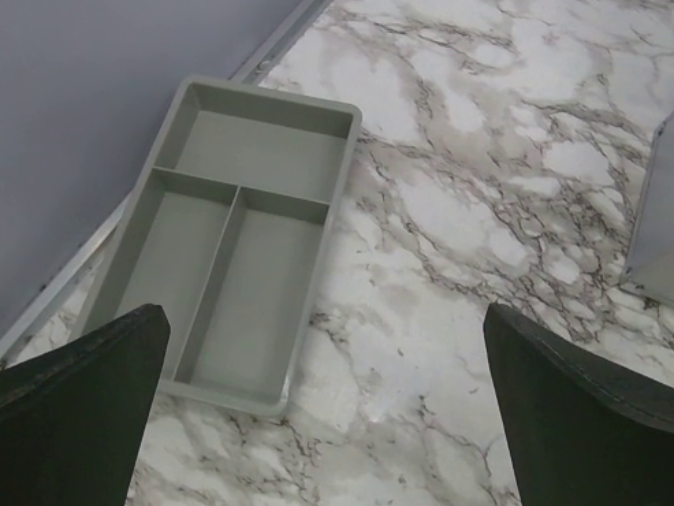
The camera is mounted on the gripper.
Point (12,427) closer than point (242,62)?
Yes.
how far point (539,123) from point (257,293)
It comes to 10.8 in.
How far is point (539,123) from me, looking through this camera?
Roughly 17.6 in.
